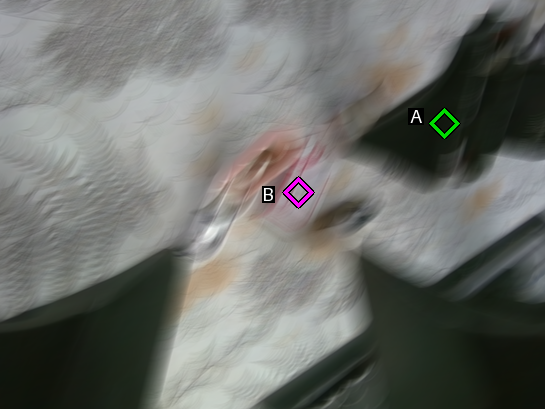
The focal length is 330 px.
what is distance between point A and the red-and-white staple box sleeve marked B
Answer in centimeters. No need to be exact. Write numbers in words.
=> eleven centimetres
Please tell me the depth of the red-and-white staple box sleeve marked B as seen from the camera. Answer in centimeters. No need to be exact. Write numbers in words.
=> twenty-seven centimetres
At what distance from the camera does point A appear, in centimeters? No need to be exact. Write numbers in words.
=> twenty-two centimetres
